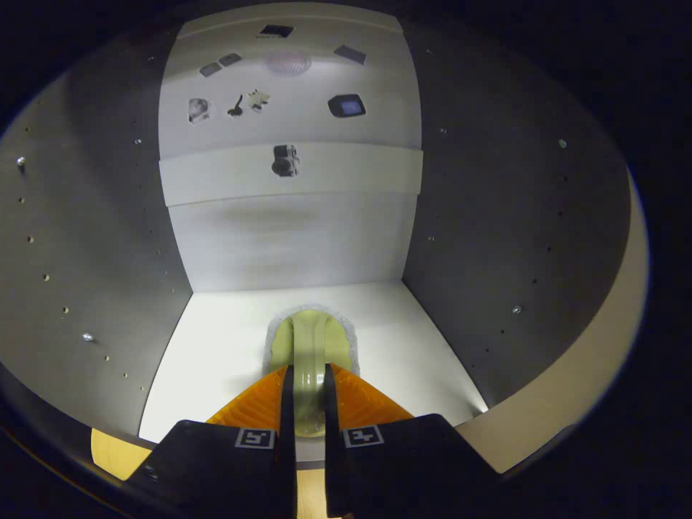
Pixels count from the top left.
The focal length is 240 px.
Seen from the camera, of the open cabinet at 217,360 and the pale strip at 347,172 the further one is the pale strip.
Measured in 3D, the distance from the pale strip at 347,172 to the open cabinet at 217,360 is 31.3 centimetres.
The distance between the lens and the point at 427,416 is 7.0 centimetres.
Comparing the point at 214,358 with the point at 225,241, the object at greater depth is the point at 225,241.
From the viewpoint, the point at 187,159 is farther than the point at 139,272 by approximately 4.4 centimetres.
Weighing the point at 274,415 against the point at 412,230 for camera distance, the nearer is the point at 274,415.
